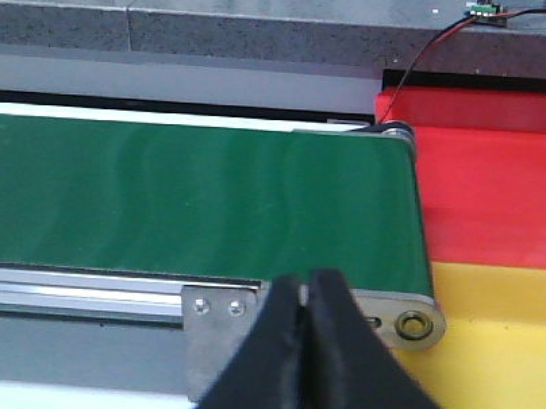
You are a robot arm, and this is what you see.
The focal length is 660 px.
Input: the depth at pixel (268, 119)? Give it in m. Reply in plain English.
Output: Measured from the camera, pixel (268, 119) is 0.611 meters away.
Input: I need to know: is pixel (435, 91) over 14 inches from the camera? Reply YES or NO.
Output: YES
